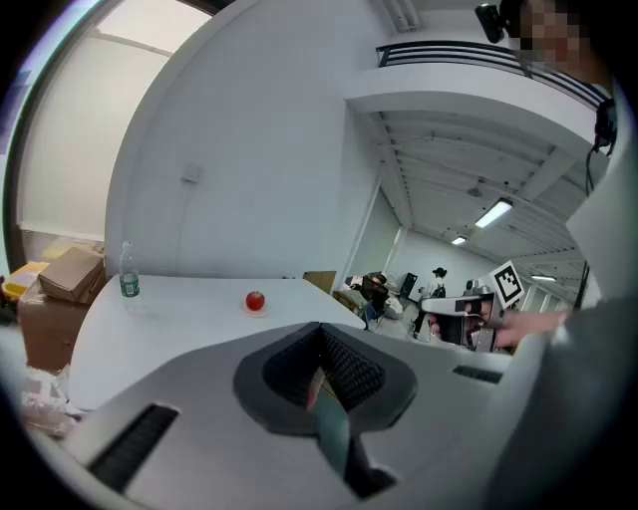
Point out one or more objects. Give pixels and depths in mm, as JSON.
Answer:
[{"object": "apple", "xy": [256, 300], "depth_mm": 571}]

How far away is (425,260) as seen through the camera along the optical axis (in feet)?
15.948

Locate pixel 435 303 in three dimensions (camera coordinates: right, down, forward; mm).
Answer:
(206, 89, 222)

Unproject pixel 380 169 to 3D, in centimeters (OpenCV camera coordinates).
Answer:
(84.9, -116.7, 185.7)

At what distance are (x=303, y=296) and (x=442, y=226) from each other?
517.5 cm

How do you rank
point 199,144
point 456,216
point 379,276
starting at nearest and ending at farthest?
point 199,144, point 456,216, point 379,276

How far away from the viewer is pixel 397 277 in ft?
17.242

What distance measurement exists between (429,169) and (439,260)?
416.9cm

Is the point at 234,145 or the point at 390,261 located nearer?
the point at 234,145

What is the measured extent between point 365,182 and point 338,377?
1.955 m

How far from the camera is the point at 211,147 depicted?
50.2 centimetres

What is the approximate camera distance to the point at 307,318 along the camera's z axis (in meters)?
0.678

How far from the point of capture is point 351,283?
3177 millimetres

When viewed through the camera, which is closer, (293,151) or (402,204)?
(293,151)

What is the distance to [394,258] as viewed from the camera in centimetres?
533.8

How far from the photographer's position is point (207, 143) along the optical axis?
18.92 inches

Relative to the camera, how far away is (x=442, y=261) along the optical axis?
4569 mm

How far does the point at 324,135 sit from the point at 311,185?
406mm
